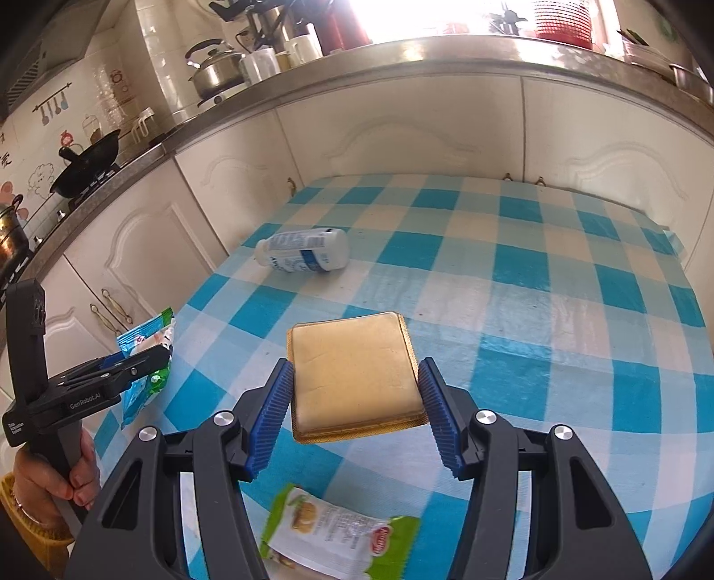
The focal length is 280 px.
Relative to the camera, the spot at x=164, y=395 is deeper than the spot at x=431, y=420 by 109 millimeters.
The z-distance from the camera to the spot at x=588, y=373 is 136 millimeters.
Of the spot at x=513, y=287 and the spot at x=487, y=173, the one with the larger depth is the spot at x=487, y=173.
The vector from the spot at x=487, y=173 to the spot at x=513, y=287 has a length of 239 millimeters.
From the spot at x=431, y=420 to the spot at x=229, y=404 it is 163 millimeters.
The z-distance from the camera to the spot at x=229, y=404 is 186 millimeters.
